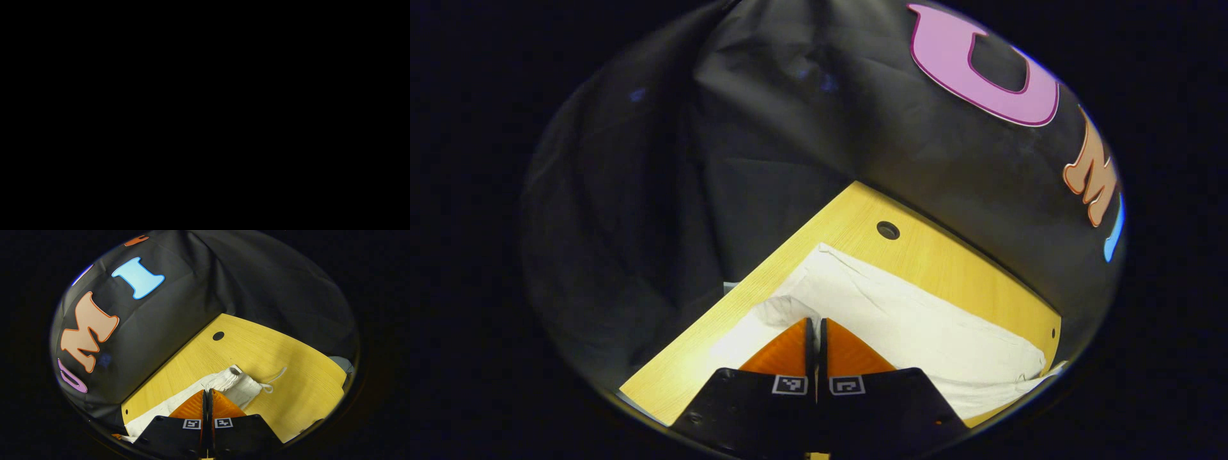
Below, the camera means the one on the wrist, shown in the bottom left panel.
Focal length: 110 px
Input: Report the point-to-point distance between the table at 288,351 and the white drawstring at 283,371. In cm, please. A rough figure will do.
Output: About 8 centimetres.
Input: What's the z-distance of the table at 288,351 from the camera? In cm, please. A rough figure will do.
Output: About 24 centimetres.
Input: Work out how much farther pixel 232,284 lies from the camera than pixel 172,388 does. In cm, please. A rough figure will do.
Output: About 12 centimetres.
